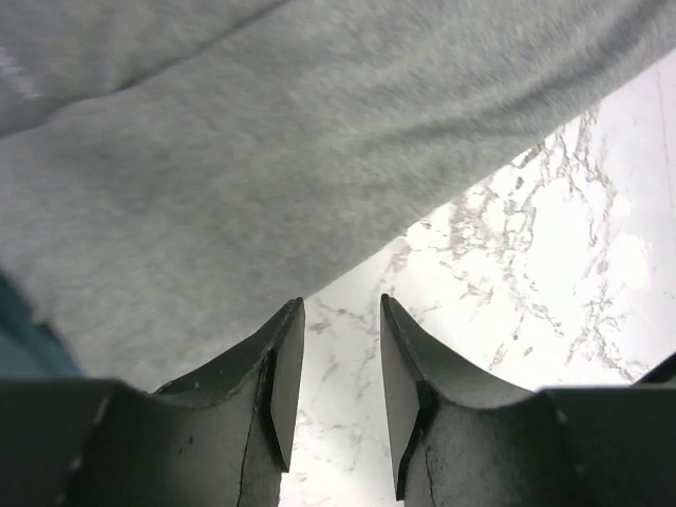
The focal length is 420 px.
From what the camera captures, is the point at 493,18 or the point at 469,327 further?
the point at 469,327

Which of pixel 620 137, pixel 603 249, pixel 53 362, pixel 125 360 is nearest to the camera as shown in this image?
pixel 53 362

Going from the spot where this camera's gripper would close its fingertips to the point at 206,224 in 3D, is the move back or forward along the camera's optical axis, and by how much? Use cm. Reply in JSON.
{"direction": "forward", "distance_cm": 6.6}

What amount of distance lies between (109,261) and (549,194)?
284 mm

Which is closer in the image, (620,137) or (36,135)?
(36,135)

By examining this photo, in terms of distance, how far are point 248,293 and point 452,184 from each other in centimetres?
13.8

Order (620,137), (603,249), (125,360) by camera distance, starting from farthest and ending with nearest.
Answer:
(603,249) > (620,137) > (125,360)

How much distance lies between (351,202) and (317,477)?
21.9 cm

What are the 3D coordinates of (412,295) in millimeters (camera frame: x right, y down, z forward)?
(47, 28, 286)

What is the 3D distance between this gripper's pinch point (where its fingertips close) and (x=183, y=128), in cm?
10.2

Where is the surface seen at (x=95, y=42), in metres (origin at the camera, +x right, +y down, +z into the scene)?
(-0.109, -0.093, 0.180)

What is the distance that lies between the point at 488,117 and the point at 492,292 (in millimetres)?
129

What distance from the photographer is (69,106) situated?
179mm

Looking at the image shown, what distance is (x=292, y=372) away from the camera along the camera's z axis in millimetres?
114

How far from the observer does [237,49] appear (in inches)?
7.51

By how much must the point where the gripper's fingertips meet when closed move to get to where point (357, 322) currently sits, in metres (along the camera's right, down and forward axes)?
(0.011, 0.027, 0.130)

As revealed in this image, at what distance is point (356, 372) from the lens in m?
0.293

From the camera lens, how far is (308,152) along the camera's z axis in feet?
0.702

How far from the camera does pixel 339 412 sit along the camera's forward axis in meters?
0.302

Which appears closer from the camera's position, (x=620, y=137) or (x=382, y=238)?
(x=382, y=238)

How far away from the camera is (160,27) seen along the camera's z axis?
0.186 meters

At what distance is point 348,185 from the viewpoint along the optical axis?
0.767 ft

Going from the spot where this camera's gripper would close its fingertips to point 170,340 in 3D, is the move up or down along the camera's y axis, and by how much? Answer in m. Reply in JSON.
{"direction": "down", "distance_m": 0.031}

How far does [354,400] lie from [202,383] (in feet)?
0.805

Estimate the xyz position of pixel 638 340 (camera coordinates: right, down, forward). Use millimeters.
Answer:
(286, 83, 399)

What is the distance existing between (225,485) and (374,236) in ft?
0.638

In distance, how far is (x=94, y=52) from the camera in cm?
18.1
